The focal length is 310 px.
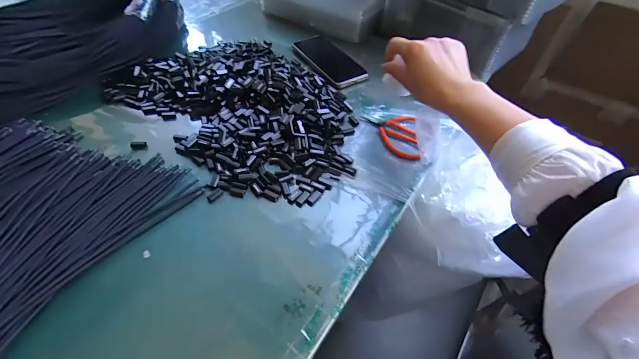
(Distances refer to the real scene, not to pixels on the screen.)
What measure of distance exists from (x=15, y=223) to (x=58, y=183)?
0.195 ft

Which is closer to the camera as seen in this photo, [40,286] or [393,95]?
[40,286]

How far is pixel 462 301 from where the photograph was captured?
0.94 metres

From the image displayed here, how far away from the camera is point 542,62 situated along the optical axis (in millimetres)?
900

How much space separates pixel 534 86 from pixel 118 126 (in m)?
1.10

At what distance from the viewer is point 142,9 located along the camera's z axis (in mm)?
530

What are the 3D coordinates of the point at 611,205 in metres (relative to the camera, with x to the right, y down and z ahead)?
(0.199, 0.018, 0.211)

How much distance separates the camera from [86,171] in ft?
1.28

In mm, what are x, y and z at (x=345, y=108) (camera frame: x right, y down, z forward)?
(42, -114, 499)

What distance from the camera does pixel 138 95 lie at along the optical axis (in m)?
0.49

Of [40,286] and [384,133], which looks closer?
[40,286]

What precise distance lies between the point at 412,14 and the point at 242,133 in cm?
42.9

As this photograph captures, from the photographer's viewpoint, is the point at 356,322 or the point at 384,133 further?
the point at 356,322

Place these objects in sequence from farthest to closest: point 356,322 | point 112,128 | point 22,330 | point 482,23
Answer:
1. point 356,322
2. point 482,23
3. point 112,128
4. point 22,330

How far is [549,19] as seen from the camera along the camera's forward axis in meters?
0.83

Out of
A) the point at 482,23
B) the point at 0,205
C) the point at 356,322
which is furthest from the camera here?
the point at 356,322

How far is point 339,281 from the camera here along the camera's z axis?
0.33m

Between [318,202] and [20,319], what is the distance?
1.014ft

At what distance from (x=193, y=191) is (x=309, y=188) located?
146mm

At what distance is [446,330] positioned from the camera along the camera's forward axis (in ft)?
2.99

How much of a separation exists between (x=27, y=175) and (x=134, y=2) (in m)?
0.34

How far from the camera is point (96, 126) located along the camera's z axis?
0.46 metres

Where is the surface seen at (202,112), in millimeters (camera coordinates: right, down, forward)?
(-181, -104, 479)
